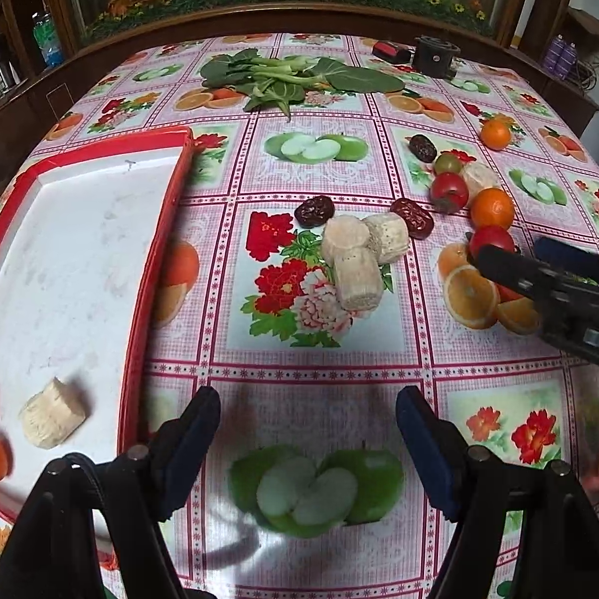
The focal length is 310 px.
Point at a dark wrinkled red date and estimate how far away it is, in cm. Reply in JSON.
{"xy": [315, 211], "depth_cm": 18.3}
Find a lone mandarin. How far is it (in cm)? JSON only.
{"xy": [496, 133], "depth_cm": 23.7}
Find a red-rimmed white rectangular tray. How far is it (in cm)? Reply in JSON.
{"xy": [62, 275], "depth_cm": 17.2}
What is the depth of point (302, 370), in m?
0.16
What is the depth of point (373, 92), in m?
0.28
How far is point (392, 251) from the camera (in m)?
0.17
